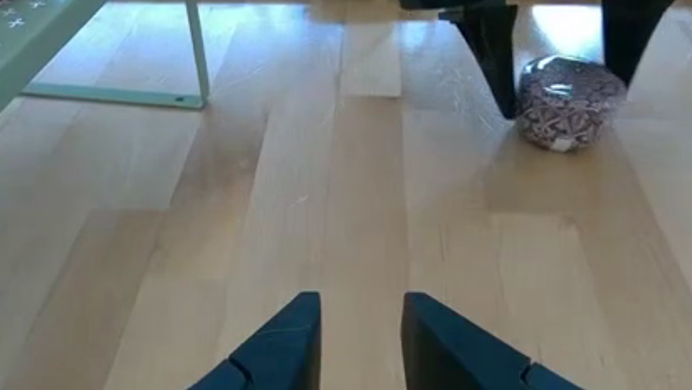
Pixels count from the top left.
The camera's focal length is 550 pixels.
- Checking: how far is the surface at <655, 321> from my camera right now?
- About 10.6in
- Say the depth of the surface at <618, 328>.
- About 10.5in
- In this image, which is closer: the surface at <449, 120> or the surface at <534, 343>?
- The surface at <534, 343>
- Quick check: how far is the surface at <655, 321> from the surface at <348, 73>?
- About 10.4in
- distance from camera to the surface at <348, 73>?
- About 16.6in
